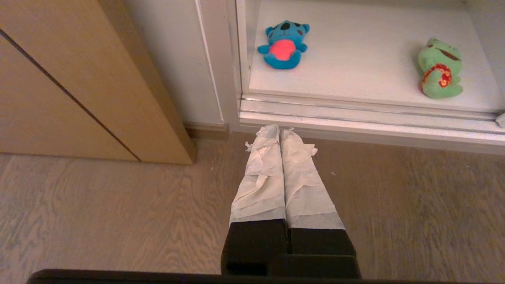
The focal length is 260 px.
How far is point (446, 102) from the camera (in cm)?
74.4
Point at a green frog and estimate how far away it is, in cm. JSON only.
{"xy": [438, 67], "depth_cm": 70.8}
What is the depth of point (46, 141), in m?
0.642
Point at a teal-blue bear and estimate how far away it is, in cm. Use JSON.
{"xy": [283, 45], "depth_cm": 74.3}
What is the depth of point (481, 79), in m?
0.777
